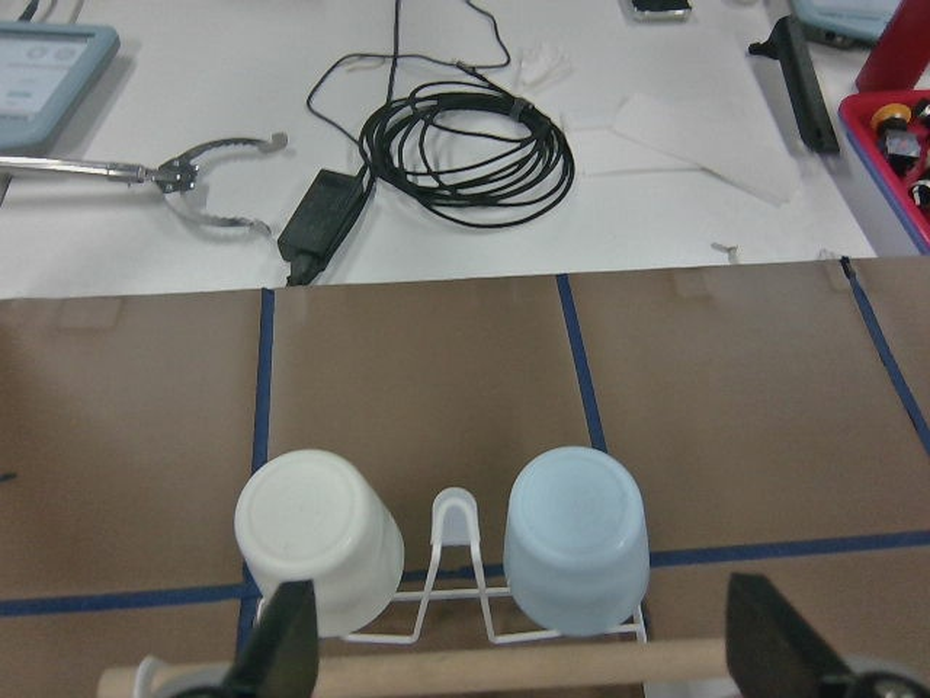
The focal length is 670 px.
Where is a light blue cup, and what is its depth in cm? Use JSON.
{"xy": [576, 546], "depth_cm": 30.2}
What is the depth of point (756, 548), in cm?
43.2
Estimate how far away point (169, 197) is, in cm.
54.7
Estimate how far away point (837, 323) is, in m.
0.509
